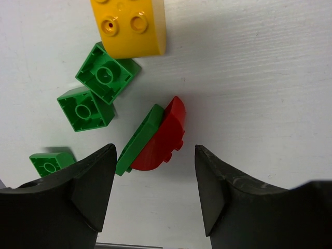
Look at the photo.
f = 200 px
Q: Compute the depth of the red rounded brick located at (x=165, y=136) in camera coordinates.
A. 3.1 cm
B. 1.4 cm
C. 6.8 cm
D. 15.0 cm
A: D
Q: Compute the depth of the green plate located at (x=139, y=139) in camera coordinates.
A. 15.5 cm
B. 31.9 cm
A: A
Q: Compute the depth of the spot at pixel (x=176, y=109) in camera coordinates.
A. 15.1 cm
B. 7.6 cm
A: A
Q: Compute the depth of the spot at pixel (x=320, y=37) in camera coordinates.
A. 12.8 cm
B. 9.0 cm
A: A
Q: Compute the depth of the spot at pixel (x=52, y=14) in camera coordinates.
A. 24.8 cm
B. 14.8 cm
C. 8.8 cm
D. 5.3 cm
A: B
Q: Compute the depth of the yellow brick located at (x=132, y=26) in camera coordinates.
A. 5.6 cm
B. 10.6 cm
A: B
